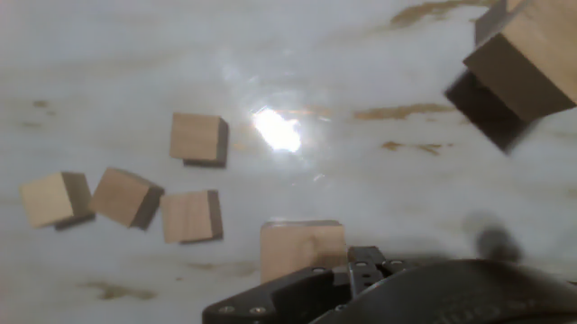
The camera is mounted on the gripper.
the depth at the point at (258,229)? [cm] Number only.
28.3
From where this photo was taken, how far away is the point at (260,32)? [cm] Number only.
29.4
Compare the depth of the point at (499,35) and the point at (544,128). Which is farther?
point at (544,128)
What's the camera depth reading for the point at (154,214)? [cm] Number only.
28.5
